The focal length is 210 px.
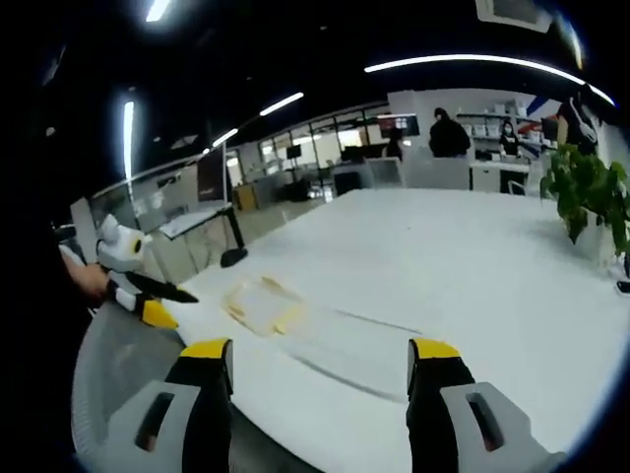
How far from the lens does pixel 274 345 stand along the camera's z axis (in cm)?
29.0

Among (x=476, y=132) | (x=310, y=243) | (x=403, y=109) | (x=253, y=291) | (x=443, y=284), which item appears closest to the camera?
(x=443, y=284)

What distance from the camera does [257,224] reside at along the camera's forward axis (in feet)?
12.972

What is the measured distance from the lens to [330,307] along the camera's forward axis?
13.83 inches

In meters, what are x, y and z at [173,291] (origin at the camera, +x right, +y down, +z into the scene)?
(-0.255, 0.085, 0.295)

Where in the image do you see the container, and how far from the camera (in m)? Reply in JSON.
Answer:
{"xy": [261, 305], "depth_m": 0.388}

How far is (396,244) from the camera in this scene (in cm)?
51.2

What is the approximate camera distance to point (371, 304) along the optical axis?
33.6cm

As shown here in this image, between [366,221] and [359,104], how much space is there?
4932mm

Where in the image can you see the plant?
(586, 192)

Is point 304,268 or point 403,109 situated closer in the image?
point 304,268

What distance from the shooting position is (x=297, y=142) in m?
5.014

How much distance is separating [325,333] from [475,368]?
0.227 m

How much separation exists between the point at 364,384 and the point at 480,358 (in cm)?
15.9

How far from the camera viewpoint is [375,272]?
42.1 centimetres

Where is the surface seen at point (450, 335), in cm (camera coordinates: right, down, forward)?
(18.6, 13.1, 23.0)

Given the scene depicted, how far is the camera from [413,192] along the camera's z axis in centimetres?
99.8

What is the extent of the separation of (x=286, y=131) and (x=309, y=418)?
18.809 ft
